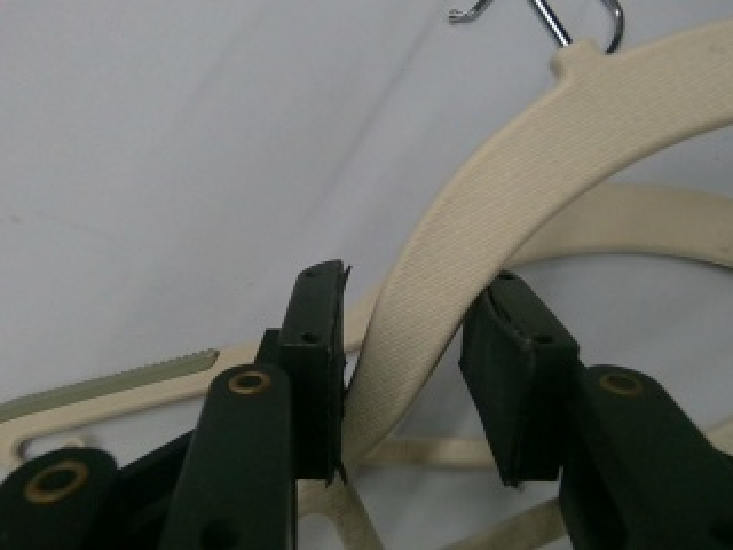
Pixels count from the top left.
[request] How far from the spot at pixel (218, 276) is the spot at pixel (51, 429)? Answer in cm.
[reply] around 6.1cm
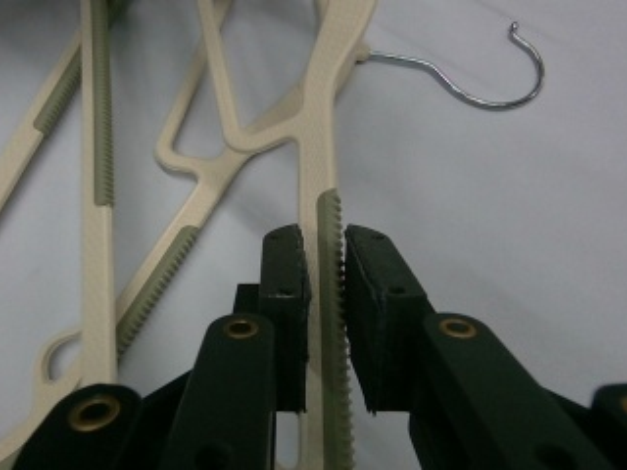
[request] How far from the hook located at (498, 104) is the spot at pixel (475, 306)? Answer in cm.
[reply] around 9.0cm
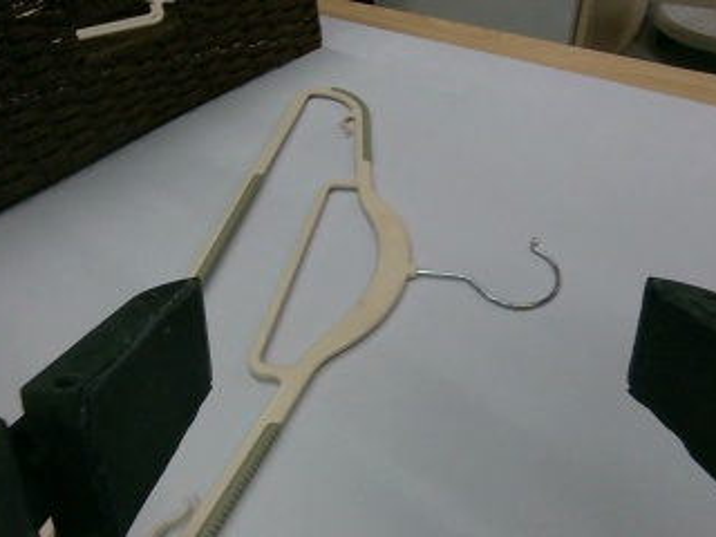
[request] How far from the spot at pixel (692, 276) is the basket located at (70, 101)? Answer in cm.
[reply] around 41.9cm
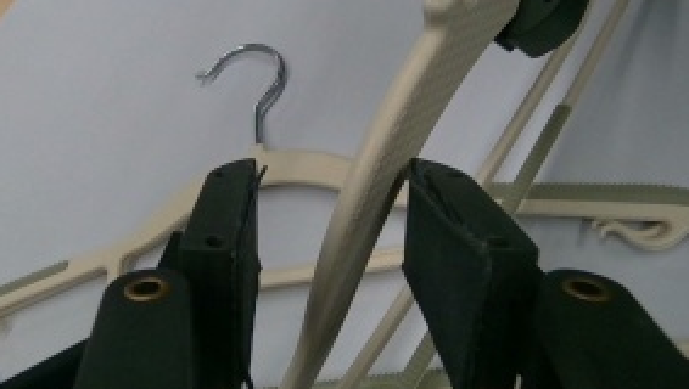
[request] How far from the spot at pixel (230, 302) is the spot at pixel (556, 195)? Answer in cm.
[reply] around 19.0cm
